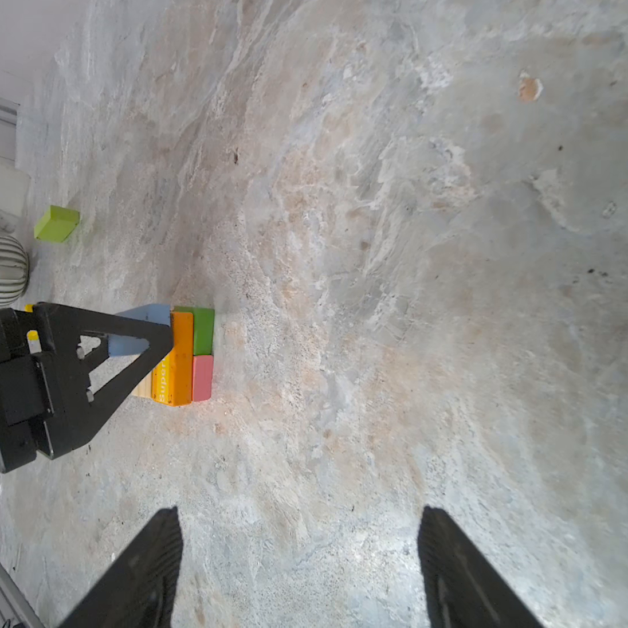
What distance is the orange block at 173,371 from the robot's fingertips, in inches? approximately 7.1 in
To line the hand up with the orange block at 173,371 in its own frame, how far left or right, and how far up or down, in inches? left by 3.1 in and down by 2.4 in
